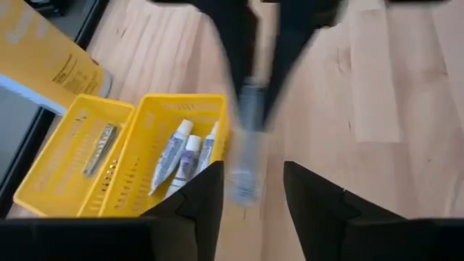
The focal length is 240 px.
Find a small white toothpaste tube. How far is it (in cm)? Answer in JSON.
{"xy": [170, 158], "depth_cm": 27.8}
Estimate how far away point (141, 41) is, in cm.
42.7
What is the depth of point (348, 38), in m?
0.30
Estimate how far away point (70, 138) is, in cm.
32.2
